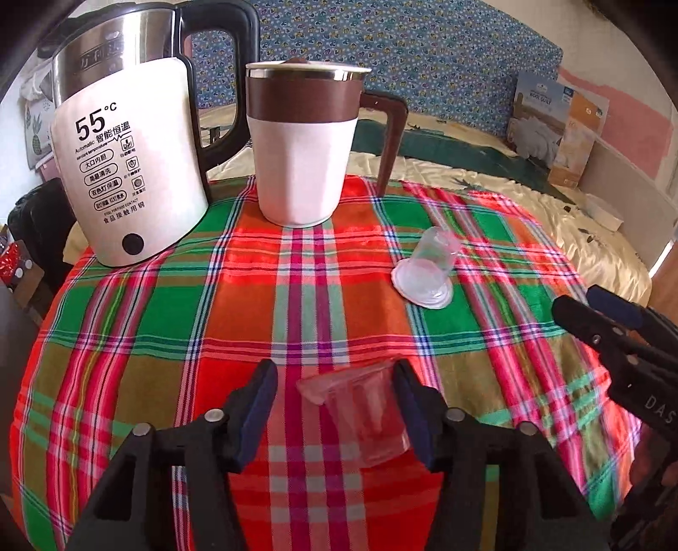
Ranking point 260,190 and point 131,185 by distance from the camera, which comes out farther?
point 260,190
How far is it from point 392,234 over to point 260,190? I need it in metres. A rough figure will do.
0.12
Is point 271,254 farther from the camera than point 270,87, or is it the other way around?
point 271,254
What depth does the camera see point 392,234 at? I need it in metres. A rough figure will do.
0.21
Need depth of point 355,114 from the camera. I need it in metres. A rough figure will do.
0.15
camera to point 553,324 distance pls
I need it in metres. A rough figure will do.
0.17
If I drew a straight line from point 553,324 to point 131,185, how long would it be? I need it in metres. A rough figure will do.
0.36
